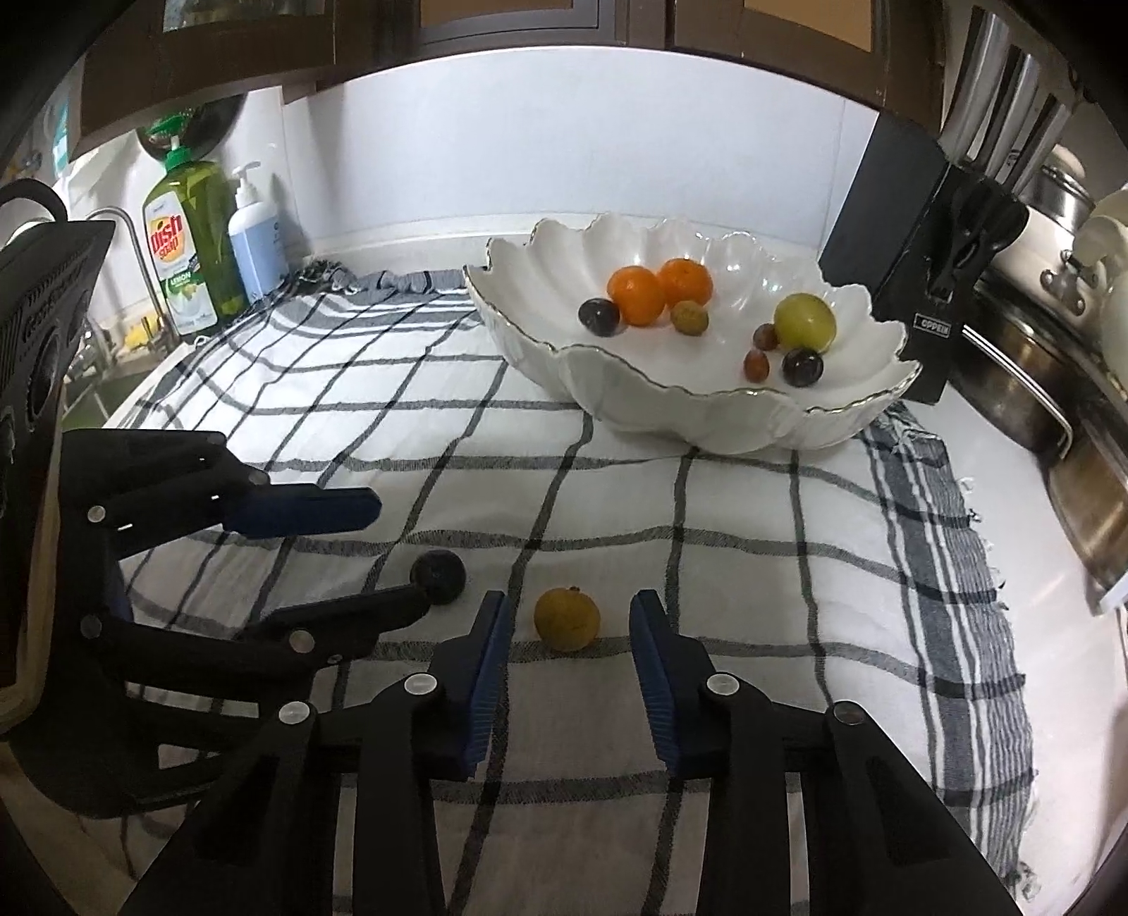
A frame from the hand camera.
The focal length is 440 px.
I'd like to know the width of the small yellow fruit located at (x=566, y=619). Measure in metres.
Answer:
approx. 0.023 m
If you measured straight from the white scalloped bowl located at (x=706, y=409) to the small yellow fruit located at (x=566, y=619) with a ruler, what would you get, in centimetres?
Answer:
approx. 9.3 cm
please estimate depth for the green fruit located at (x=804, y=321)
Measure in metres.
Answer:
approx. 0.251 m
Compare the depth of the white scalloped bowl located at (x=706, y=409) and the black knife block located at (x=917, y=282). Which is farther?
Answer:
the black knife block
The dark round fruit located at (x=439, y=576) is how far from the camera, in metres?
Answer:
approx. 0.158 m
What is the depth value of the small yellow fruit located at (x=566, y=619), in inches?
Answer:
approx. 5.6 in
